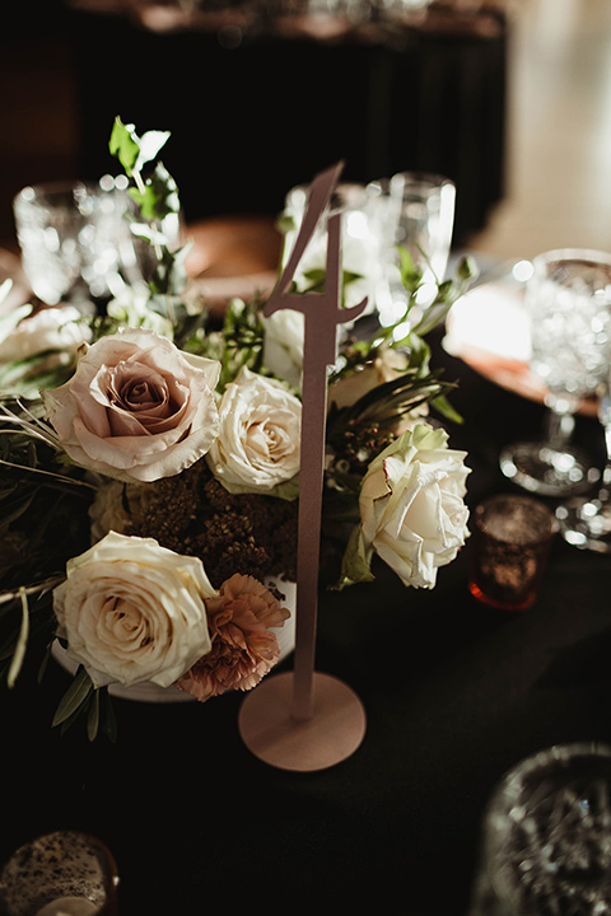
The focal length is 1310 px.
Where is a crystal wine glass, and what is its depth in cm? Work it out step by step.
Pixel: (413, 232)
Edge pixels: (401, 317), (419, 172)
Size in the image = √((419 - 401)² + (317 - 172)²) = 146 px
Actual size ≈ 12.2 cm
Distance = focal length × actual size / size in the image = 1310 × 12.2 / 146 = 109.5 cm
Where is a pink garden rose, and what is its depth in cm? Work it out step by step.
Pixel: (136, 407)
Edge pixels: (47, 416), (214, 400)
Size in the image = √((214 - 47)² + (416 - 400)²) = 168 px
Actual size ≈ 7.6 cm
Distance = focal length × actual size / size in the image = 1310 × 7.6 / 168 = 59.3 cm
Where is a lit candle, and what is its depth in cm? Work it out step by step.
Pixel: (69, 907)
Edge pixels: (38, 910), (97, 906)
Size in the image = √((97 - 38)² + (910 - 906)²) = 59 px
Actual size ≈ 2.5 cm
Distance = focal length × actual size / size in the image = 1310 × 2.5 / 59 = 55.5 cm
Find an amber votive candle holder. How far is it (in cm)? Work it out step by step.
Pixel: (509, 550)
Edge pixels: (500, 608), (519, 495)
Size in the image = √((519 - 500)² + (608 - 495)²) = 115 px
Actual size ≈ 6.7 cm
Distance = focal length × actual size / size in the image = 1310 × 6.7 / 115 = 76.3 cm
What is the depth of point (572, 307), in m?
0.854
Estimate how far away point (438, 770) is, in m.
0.672
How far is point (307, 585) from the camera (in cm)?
63.0
